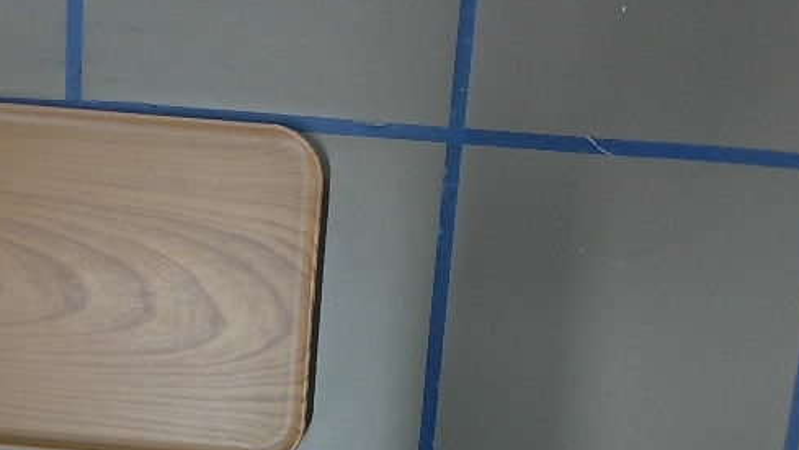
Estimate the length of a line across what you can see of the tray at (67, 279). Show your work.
True size ≈ 22.4 cm
Edge pixels: (59, 447), (85, 111)
Size in the image = sqrt((85 - 59)^2 + (447 - 111)^2) = 337 px
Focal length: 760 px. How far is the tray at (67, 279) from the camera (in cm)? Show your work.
Depth = focal length * true size / size in the image = 760 * 22.4 / 337 = 50.5 cm
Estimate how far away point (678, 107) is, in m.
0.478
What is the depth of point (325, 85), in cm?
48.0
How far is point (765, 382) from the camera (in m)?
0.501
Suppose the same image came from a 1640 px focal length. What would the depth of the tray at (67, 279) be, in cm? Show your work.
Depth = focal length * true size / size in the image = 1640 * 22.4 / 337 = 109.0 cm
